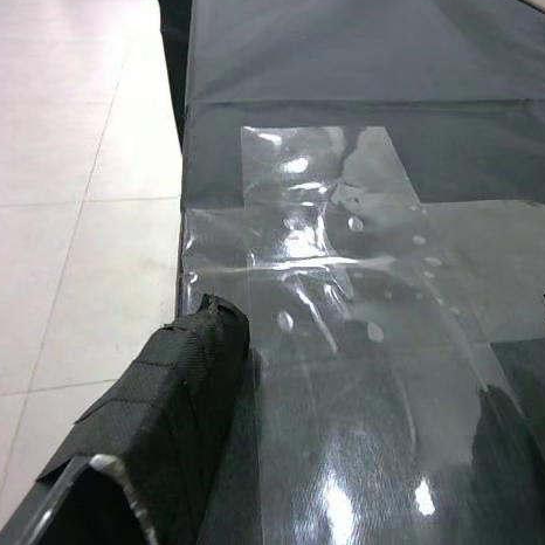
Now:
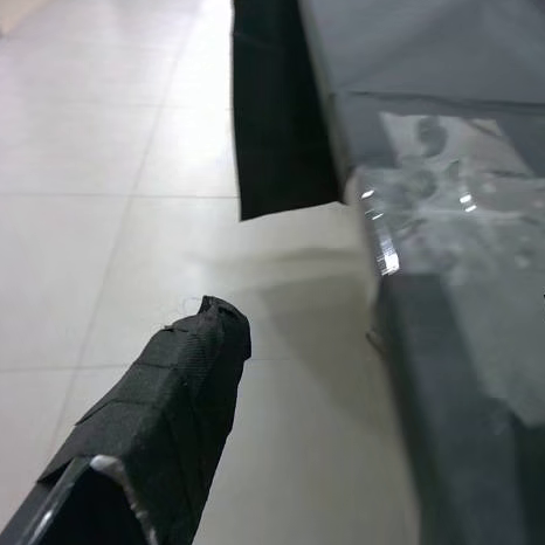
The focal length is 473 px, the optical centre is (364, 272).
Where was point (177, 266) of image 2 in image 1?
[133, 274]
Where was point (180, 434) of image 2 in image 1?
on the gripper
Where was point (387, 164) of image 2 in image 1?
[231, 200]
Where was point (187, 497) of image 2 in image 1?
on the gripper
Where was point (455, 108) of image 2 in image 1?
[339, 115]
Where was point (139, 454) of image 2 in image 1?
on the gripper
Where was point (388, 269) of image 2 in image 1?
hidden
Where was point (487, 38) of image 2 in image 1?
[398, 22]
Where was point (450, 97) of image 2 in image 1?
[337, 101]
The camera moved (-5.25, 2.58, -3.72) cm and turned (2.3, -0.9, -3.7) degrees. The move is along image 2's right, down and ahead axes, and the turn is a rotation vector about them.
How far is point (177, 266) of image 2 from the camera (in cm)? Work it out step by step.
Same point in image 1: (133, 274)
Lens distortion: small
Corrected for the turn = (133, 274) rotated by (-2.3, 0.9, 3.7) degrees = (142, 278)
Disparity in x = 142 - 177 = -35 px
Pixels from centre = 142 - 364 = -222 px
Depth = (focal length · move right - pixels from centre · move ahead) / disparity = (473 · (-5.25) - (-222) · (-3.72)) / (-35) = (-2483.25 - 825.84) / (-35) = -3309.09 / (-35) = 94.5 cm
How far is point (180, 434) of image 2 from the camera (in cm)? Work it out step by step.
Same point in image 1: it moves with the camera, so can't triangulate
Depth by eye ≈ 7.0 cm
